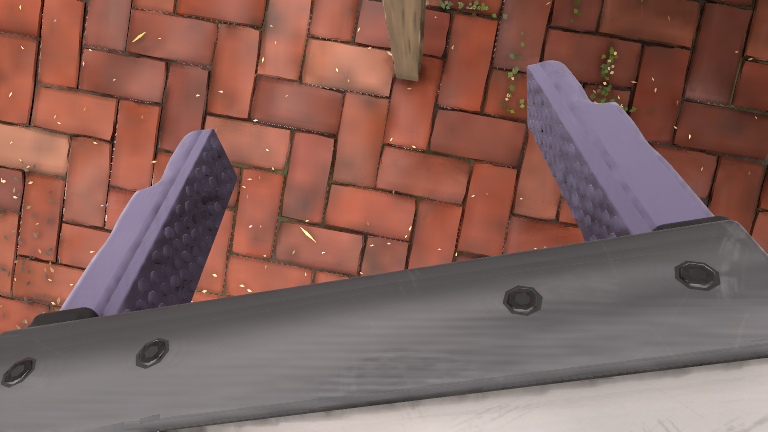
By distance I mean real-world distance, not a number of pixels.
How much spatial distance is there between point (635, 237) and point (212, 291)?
1.153m

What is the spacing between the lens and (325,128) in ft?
3.508

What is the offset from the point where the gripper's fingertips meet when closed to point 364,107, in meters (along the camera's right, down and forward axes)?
(-0.039, -0.213, 0.909)

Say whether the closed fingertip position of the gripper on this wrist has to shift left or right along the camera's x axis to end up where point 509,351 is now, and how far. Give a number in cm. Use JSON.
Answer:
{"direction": "right", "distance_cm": 1.9}

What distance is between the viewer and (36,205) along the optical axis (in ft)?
3.694

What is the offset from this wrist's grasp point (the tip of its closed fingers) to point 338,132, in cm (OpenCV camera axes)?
(-9.8, -15.9, 91.9)

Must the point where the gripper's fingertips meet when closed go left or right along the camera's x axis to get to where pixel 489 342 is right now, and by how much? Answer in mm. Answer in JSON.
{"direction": "right", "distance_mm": 17}

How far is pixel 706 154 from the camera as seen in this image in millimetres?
1023

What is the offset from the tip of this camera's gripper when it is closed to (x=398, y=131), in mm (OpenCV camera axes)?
(36, -159, 910)

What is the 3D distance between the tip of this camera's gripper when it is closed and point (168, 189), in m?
0.062

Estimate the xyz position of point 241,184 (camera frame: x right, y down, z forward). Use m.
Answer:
(-0.326, -0.072, 1.091)

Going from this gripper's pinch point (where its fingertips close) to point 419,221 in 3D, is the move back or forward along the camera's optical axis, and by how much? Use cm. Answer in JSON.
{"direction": "forward", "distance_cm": 92.3}

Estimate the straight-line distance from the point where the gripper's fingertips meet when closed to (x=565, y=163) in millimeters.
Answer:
62

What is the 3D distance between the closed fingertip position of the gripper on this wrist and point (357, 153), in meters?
0.927

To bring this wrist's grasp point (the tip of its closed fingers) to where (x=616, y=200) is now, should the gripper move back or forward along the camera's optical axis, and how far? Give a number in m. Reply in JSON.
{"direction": "back", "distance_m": 0.061}

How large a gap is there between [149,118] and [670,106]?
115.2 cm

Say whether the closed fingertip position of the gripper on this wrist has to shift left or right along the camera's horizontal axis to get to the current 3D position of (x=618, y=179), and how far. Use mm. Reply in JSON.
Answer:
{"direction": "right", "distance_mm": 49}

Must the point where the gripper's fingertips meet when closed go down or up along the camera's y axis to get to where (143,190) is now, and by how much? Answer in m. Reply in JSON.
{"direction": "down", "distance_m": 0.022}

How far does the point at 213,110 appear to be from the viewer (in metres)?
1.082

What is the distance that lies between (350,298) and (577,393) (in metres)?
0.031
